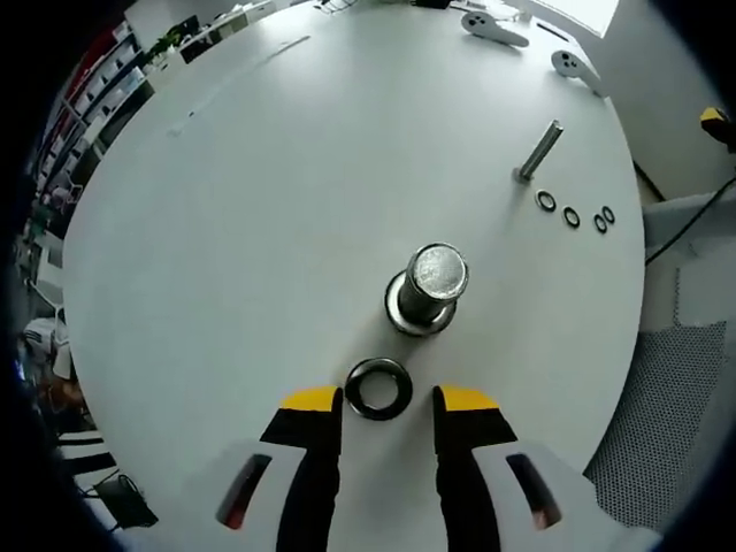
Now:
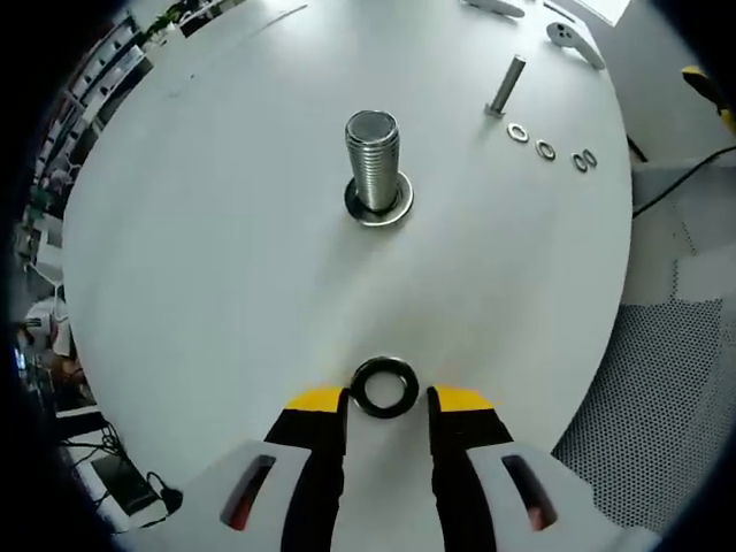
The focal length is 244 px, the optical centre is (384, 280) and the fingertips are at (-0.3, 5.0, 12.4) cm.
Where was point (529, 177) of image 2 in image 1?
[556, 245]
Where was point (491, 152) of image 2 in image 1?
[522, 227]
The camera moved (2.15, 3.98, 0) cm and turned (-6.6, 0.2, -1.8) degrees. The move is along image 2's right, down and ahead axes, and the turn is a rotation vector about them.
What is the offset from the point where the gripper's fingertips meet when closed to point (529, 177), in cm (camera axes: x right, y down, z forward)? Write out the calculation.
Same point in image 1: (556, 245)
Lens distortion: too large to triangulate
Depth ≈ 14.2 cm
Right of the camera ≈ 10.4 cm
Down from the camera ≈ -7.4 cm
From the fingertips = (right, down, depth) − fingertips = (10.4, -7.4, 14.2) − (-0.3, 5.0, 12.4) = (10.7, -12.4, 1.8) cm
Would the fingertips close on that exact spot? no
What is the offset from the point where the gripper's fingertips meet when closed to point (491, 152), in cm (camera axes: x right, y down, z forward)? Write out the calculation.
Same point in image 1: (522, 227)
Lens distortion: too large to triangulate
Depth ≈ 14.4 cm
Right of the camera ≈ 7.6 cm
Down from the camera ≈ -9.1 cm
From the fingertips = (right, down, depth) − fingertips = (7.6, -9.1, 14.4) − (-0.3, 5.0, 12.4) = (7.9, -14.1, 2.0) cm
Would the fingertips close on that exact spot? no
